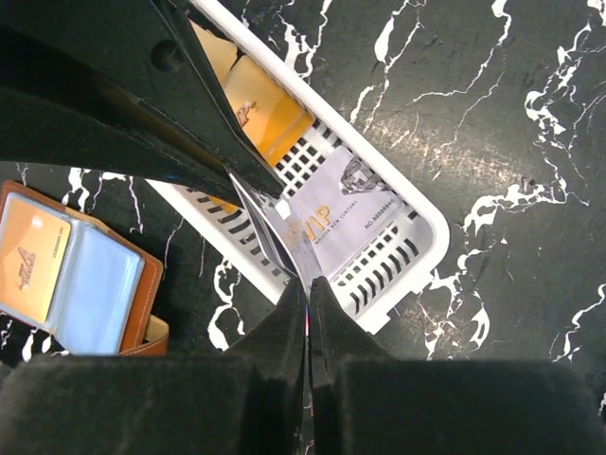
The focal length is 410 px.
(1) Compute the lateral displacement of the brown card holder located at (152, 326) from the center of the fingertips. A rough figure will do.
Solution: I'd say 0.11 m left.
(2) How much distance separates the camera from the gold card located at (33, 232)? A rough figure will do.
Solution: I'd say 0.31 m.
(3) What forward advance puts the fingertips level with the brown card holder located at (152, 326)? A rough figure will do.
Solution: Looks like 0.06 m.
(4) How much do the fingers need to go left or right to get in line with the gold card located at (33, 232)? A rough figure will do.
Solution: About 0.21 m left, I think.
